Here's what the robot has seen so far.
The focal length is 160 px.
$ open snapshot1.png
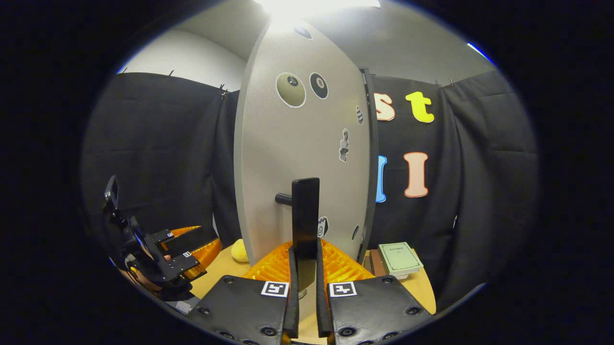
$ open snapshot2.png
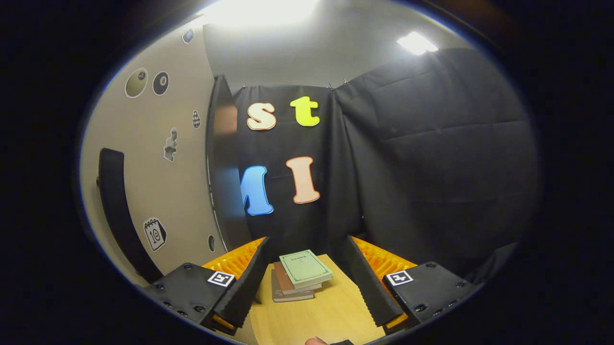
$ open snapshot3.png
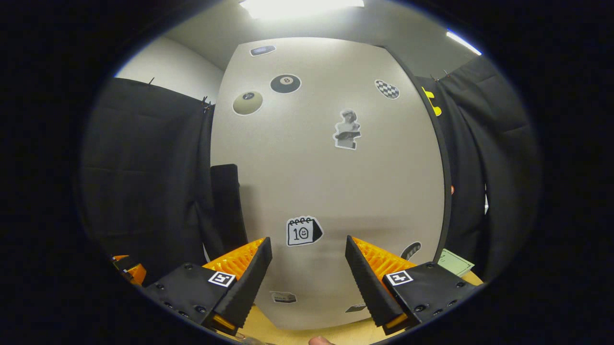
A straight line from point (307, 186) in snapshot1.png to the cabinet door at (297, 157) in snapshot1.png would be 47 millimeters long.
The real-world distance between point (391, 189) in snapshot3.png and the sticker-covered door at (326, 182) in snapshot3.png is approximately 90 millimeters.
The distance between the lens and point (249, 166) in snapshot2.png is 827 millimeters.
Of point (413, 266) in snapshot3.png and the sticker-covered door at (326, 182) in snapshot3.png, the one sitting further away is the sticker-covered door at (326, 182) in snapshot3.png.
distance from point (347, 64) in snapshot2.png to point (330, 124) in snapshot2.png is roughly 755 millimeters
